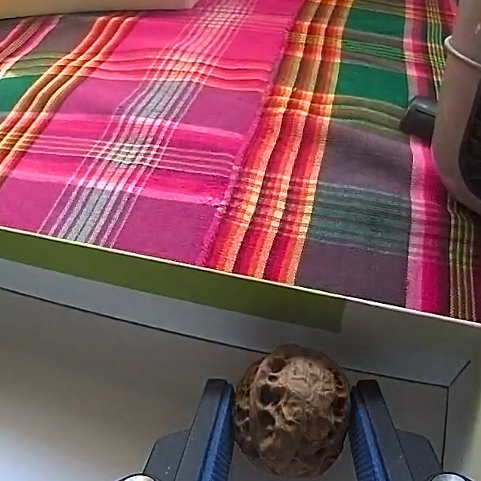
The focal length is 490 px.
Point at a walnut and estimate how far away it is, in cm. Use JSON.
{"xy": [292, 414], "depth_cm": 10.3}
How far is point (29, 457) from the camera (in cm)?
11.9
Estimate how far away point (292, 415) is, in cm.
10.3
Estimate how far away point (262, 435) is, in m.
0.105
